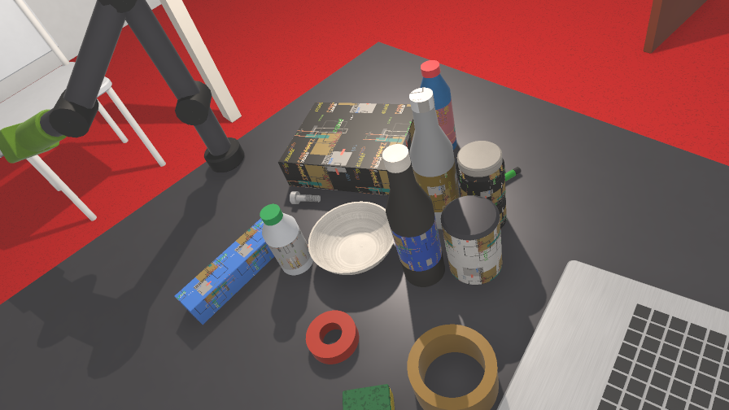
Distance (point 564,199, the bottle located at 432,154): 23.8 centimeters
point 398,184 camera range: 57.0 centimeters
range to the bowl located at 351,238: 78.6 centimeters
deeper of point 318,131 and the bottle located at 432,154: point 318,131
